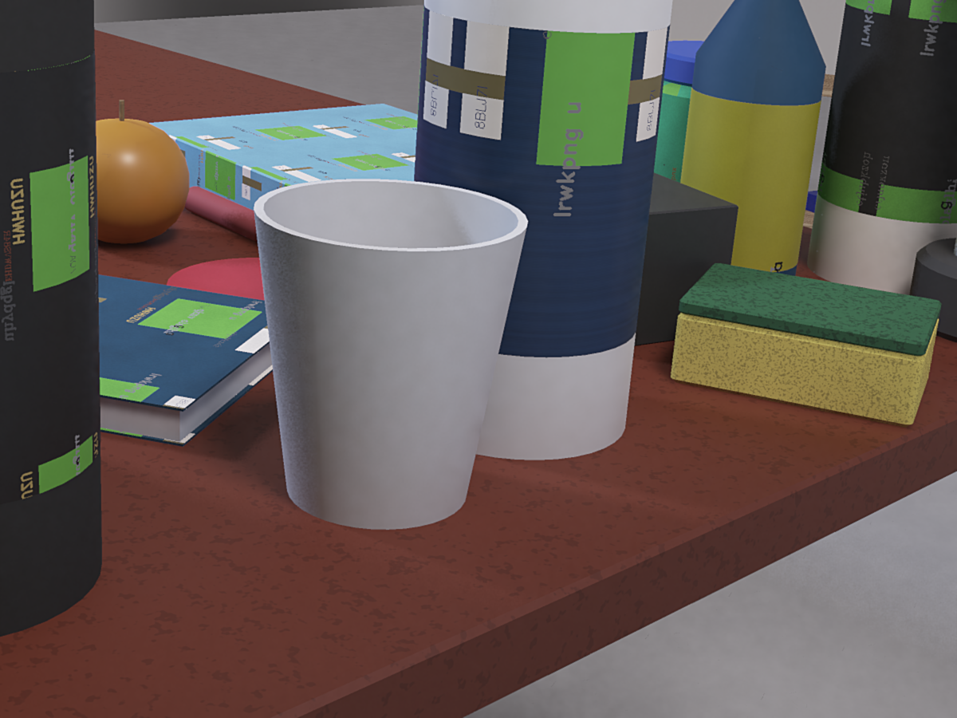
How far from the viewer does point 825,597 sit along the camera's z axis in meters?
1.884

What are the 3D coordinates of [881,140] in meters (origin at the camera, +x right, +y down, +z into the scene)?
(0.202, -0.109, 0.773)

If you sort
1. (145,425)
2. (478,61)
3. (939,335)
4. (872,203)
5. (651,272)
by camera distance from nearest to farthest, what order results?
(478,61)
(145,425)
(651,272)
(939,335)
(872,203)

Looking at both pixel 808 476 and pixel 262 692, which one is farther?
pixel 808 476

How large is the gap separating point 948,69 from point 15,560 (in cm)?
52.3

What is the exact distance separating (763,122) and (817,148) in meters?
3.831

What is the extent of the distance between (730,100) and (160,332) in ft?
0.971

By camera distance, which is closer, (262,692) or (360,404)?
(262,692)

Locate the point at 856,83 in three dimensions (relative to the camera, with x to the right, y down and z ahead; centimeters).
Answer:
(19.0, -13.9, 77.8)

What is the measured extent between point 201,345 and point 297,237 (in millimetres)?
159

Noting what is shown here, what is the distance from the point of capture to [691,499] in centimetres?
54.3

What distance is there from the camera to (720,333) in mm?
637

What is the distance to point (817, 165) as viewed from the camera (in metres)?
4.227

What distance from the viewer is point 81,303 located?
421 millimetres

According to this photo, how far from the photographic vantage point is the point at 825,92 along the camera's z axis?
256.4 cm

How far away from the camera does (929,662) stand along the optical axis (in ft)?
5.753

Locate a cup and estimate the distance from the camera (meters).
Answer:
[383, 341], 0.472 meters

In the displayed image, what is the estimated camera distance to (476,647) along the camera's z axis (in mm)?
450
